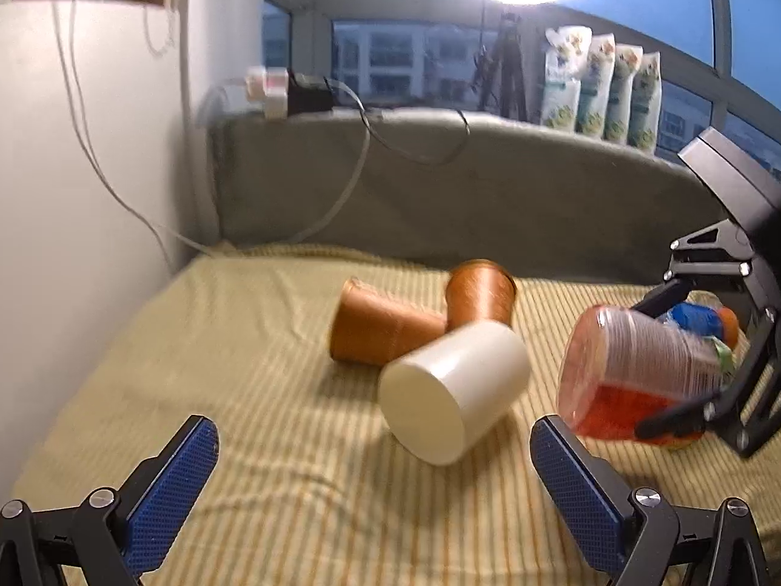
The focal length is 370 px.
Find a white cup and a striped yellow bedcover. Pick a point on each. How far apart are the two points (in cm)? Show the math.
White cup: at (443, 395), depth ≈ 20.4 cm
Striped yellow bedcover: at (315, 532), depth ≈ 18.9 cm
Gap across the image ≈ 11.0 cm
Depth gap = 20.4 - 18.9 = 1.5 cm
Total distance = √(gap across the image² + depth gap²) = √(11.0² + 1.5²) = 11.1 cm
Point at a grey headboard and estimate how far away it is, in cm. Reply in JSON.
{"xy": [534, 201], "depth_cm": 46.9}
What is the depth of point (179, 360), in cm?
31.4
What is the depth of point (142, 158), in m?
0.390
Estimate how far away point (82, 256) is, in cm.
31.4
